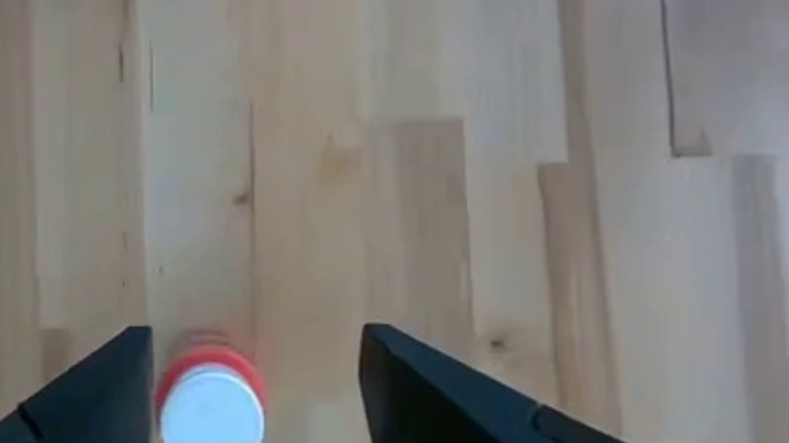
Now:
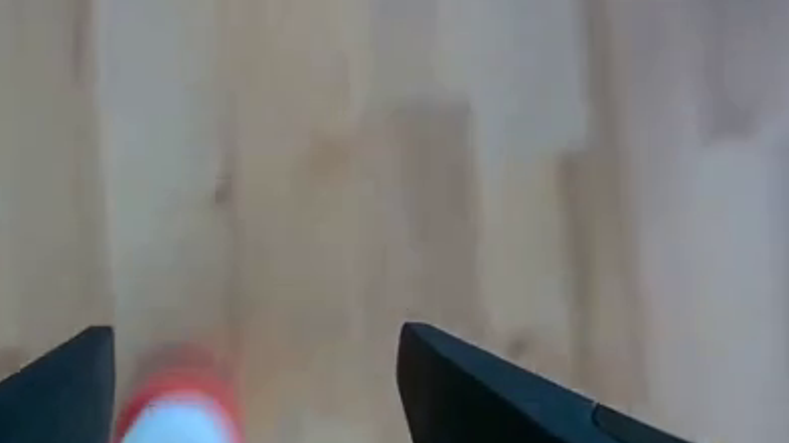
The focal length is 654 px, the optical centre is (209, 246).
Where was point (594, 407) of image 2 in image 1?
on the gripper
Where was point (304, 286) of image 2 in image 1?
[315, 280]
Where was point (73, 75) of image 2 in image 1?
[115, 91]
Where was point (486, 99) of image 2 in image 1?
[478, 119]
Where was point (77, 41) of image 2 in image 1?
[120, 61]
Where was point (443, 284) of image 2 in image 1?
[437, 281]
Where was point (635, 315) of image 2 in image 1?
[606, 311]
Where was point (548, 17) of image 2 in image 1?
[534, 47]
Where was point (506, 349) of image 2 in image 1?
[491, 339]
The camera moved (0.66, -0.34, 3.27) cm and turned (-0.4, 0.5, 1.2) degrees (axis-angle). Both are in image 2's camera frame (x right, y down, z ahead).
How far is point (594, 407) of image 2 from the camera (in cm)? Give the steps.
Match in image 1: it moves with the camera, so can't triangulate
Estimated depth: about 7.5 cm
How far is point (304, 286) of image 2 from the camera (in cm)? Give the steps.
Match in image 1: (315, 280)
Lens distortion: small
Corrected for the turn = (315, 280) rotated by (0.4, -0.5, -1.2) degrees = (310, 273)
Disparity in y = 273 - 286 = -13 px
Pixels from centre = 273 - 246 = 27 px
Depth = (focal length * move down - pixels from centre * move ahead) / disparity = (654 * (-0.34) - 27 * 3.27) / (-13) = (-222.36 - 88.29) / (-13) = -310.65 / (-13) = 23.9 cm
